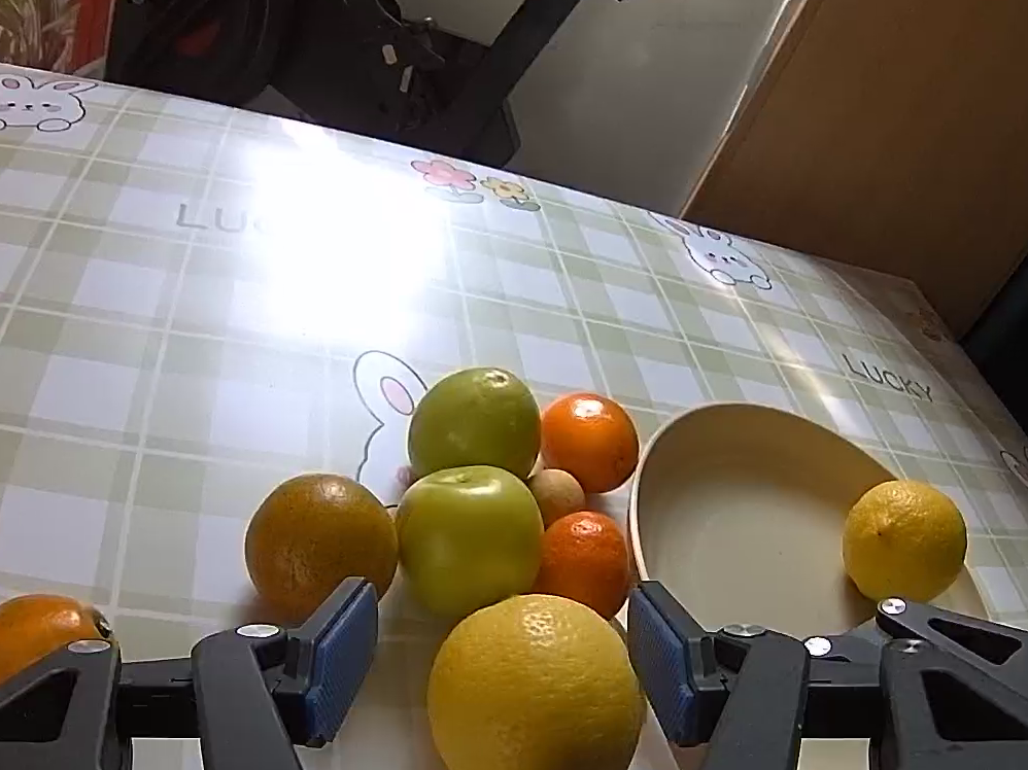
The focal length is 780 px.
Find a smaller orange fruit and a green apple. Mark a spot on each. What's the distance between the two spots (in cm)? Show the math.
Smaller orange fruit: pixel (591, 441), depth: about 27.6 cm
Green apple: pixel (471, 525), depth: about 21.7 cm
Gap in the image plane: about 4.7 cm
Depth gap = 27.6 - 21.7 = 5.9 cm
Distance = sqrt(gap in the image plane^2 + depth gap^2) = sqrt(4.7^2 + 5.9^2) = 7.5 cm
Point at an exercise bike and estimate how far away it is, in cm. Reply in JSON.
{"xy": [218, 19], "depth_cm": 100.3}
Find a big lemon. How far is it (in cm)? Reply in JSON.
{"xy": [534, 692], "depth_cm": 16.2}
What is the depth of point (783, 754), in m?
0.071
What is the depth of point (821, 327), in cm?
49.4
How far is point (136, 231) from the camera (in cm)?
30.9
